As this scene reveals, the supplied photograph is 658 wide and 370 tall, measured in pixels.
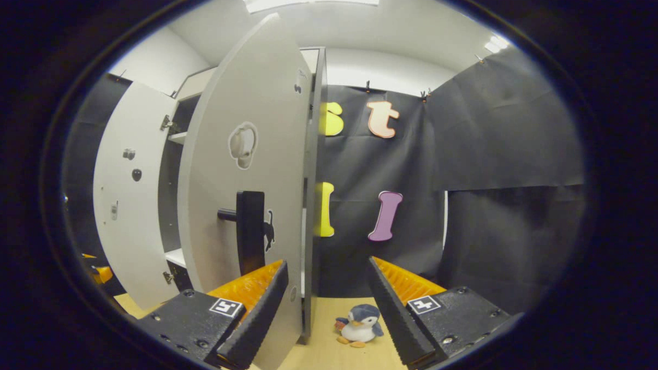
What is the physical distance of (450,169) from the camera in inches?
26.46

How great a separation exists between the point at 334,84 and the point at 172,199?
115.3cm

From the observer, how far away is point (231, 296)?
7.4cm

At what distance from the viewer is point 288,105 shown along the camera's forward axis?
0.268 m

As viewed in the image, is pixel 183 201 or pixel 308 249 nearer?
pixel 183 201

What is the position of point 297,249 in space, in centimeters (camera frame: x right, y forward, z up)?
(-6.4, 33.0, -14.8)

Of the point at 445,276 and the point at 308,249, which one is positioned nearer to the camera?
the point at 308,249

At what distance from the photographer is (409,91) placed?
916 millimetres

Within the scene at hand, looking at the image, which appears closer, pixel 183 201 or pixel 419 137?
pixel 183 201

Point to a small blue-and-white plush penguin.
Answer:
(360, 324)

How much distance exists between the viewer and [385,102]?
892 millimetres

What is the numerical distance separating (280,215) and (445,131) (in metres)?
0.882

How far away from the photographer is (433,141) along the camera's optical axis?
844mm

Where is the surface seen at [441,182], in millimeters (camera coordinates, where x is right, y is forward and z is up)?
(559, 738, 20)

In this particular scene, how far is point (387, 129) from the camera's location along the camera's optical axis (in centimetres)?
87.3

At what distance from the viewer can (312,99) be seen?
0.365 metres

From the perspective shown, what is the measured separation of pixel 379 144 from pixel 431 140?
32.2cm

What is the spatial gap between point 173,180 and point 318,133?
604mm
